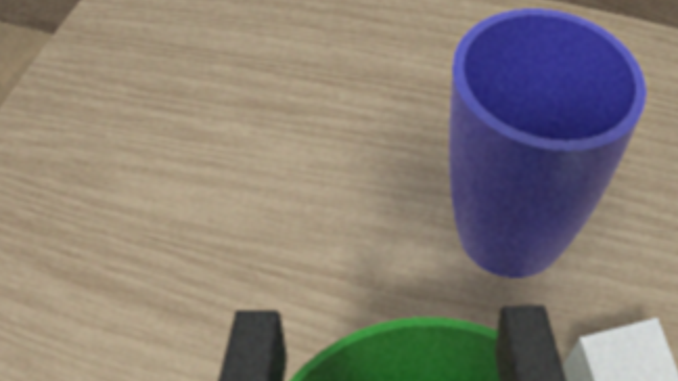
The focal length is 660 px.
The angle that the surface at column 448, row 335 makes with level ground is 89 degrees.
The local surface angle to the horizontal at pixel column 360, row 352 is 90 degrees.
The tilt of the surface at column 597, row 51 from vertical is 0 degrees.
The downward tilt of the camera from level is 55 degrees.
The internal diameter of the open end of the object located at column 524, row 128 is 6.3 cm.
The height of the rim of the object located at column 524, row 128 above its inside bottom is 10.4 cm.
